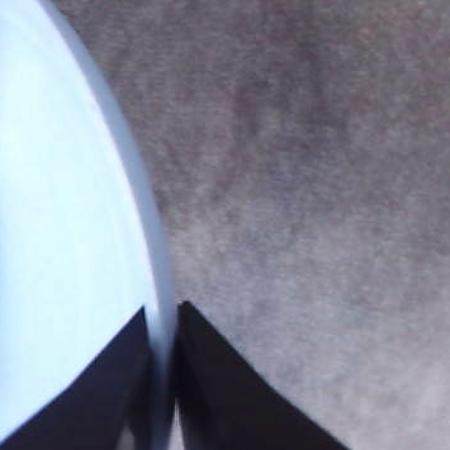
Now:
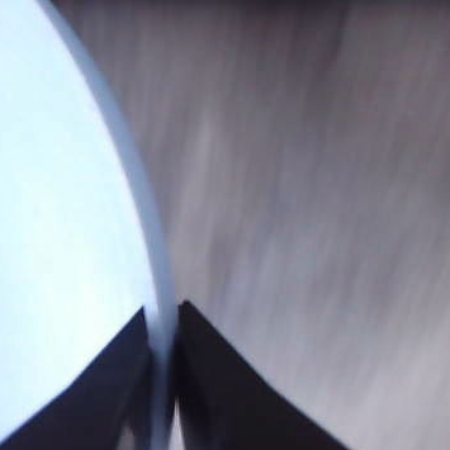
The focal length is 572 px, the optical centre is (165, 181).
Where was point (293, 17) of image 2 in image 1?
out of view
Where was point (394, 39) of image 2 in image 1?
out of view
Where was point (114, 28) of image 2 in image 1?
out of view
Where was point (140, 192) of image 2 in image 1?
moved
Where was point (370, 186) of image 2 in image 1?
out of view
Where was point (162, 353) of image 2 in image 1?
on the gripper
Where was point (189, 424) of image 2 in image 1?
on the gripper
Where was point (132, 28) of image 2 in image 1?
out of view
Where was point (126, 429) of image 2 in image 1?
on the gripper
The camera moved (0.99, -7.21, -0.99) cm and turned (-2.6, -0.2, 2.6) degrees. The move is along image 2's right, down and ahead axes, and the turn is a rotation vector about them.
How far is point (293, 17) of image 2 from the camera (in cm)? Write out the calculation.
Match in image 1: out of view, so can't triangulate
Depth by eye ≈ 19.5 cm
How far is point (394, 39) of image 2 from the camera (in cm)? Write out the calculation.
Match in image 1: out of view, so can't triangulate
Depth by eye ≈ 17.6 cm
